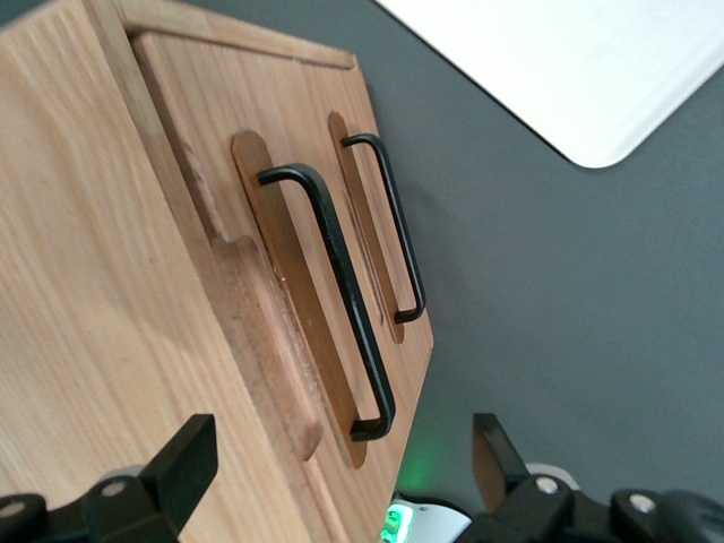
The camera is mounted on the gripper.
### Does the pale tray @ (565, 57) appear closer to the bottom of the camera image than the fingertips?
no

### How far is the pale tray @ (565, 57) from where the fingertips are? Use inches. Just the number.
15.5

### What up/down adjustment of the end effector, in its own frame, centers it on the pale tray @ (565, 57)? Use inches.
up by 8.5

